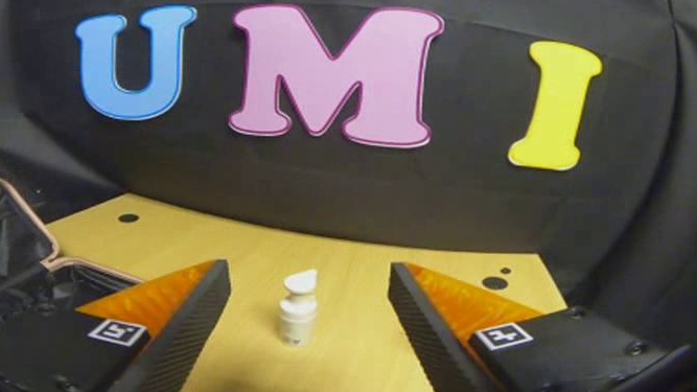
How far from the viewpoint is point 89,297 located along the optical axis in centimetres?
38.3

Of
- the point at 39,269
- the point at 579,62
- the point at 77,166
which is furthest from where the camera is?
the point at 77,166

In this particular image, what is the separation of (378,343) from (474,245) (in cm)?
33.2

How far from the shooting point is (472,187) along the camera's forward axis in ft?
1.96

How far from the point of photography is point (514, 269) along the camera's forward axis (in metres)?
0.65

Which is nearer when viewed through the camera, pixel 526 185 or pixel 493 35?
pixel 493 35

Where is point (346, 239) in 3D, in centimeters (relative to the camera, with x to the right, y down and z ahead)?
(-0.3, 11.1, 73.2)

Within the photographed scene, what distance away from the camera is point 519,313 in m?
0.11

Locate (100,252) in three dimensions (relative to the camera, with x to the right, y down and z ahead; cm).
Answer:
(-49.4, 15.6, 53.5)

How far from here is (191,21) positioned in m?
0.50

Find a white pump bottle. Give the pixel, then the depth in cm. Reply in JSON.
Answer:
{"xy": [297, 307], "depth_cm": 34.8}

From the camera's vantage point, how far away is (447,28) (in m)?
0.47

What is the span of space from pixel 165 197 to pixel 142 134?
186 mm

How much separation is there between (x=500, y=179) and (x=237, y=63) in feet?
1.79

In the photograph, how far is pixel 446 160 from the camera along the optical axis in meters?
0.58

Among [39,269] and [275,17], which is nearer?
[39,269]

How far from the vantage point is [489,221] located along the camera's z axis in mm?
631

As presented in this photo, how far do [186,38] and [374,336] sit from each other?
0.68 metres
